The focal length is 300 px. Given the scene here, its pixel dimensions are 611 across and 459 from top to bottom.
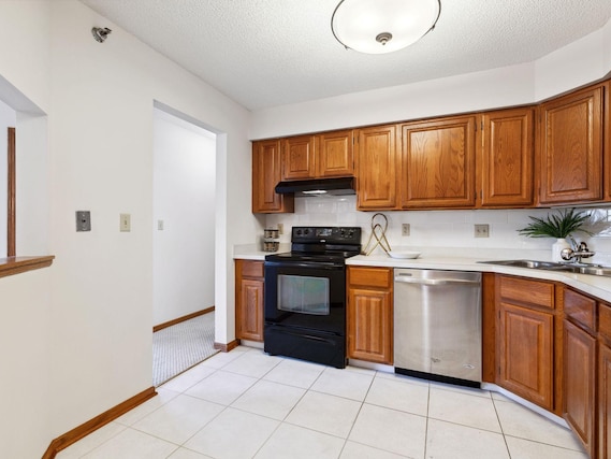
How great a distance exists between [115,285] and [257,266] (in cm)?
125

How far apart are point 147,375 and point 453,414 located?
2.03 metres

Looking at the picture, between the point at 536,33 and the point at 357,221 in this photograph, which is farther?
the point at 357,221

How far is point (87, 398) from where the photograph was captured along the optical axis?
66.6 inches

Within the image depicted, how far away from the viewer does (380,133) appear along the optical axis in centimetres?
269

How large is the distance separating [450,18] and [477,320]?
6.43ft

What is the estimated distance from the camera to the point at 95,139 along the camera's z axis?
174 centimetres

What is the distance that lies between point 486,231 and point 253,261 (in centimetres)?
213

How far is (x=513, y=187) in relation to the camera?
2.28 m

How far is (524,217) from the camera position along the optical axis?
2487 mm

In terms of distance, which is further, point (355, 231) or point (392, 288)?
point (355, 231)

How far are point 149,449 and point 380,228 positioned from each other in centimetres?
240

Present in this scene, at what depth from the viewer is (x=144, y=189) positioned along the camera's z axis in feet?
6.74

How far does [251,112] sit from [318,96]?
0.80 metres

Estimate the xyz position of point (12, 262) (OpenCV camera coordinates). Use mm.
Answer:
(-1160, 132, 1188)

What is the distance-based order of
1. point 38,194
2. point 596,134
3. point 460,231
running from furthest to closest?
point 460,231, point 596,134, point 38,194

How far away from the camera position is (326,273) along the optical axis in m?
2.53

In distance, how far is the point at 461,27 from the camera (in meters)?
1.83

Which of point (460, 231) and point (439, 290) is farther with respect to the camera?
point (460, 231)

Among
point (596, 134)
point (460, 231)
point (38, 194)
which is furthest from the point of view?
point (460, 231)

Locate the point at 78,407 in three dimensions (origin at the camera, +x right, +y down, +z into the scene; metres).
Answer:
(-1.25, 0.98, 1.65)

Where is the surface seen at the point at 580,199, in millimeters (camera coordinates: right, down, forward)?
(1822, -199, 1964)

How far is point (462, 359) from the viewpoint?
2.15m
